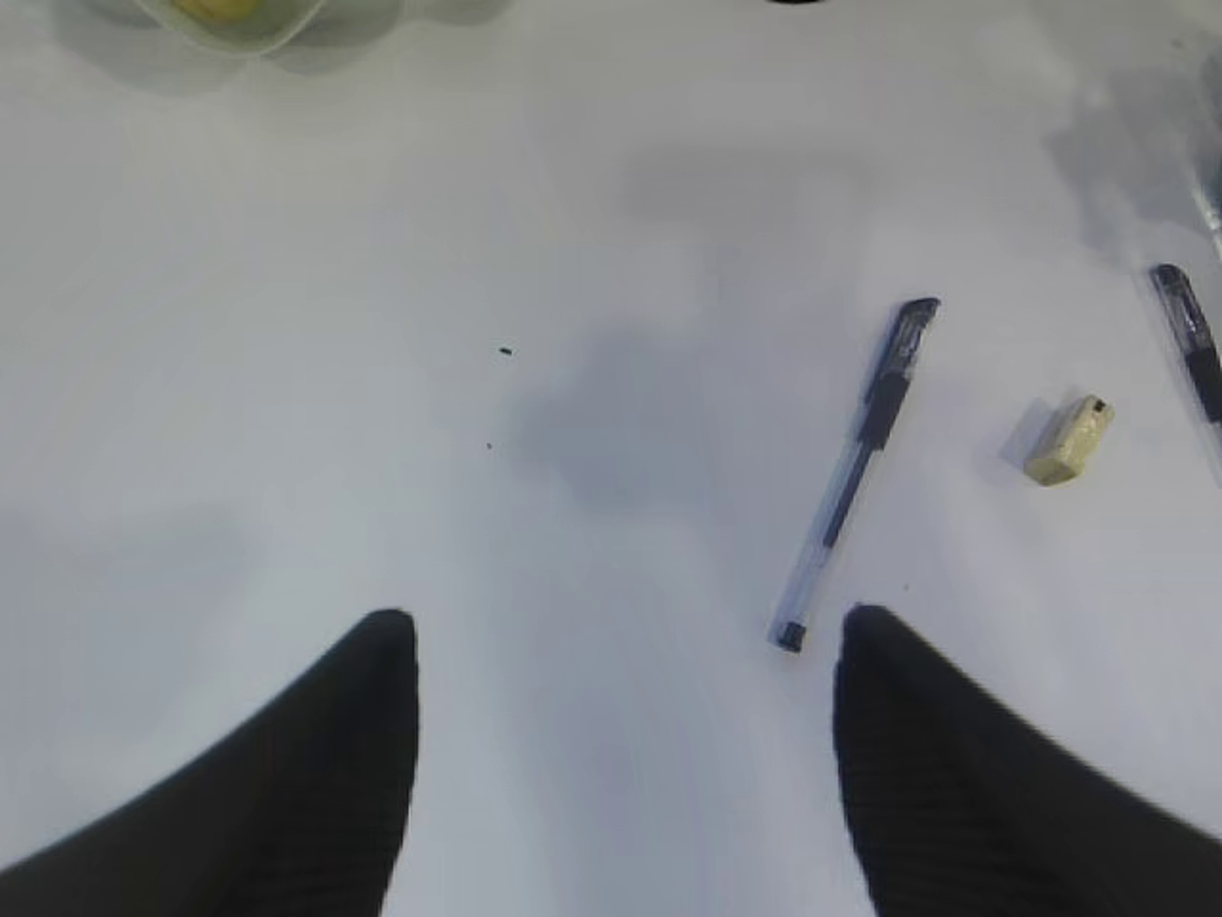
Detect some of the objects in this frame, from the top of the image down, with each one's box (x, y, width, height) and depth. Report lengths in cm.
- black and white pen: [1151, 264, 71, 160], 39.5 cm
- black and white pen: [777, 298, 162, 355], 35.6 cm
- small beige block: [1023, 395, 92, 90], 34.5 cm

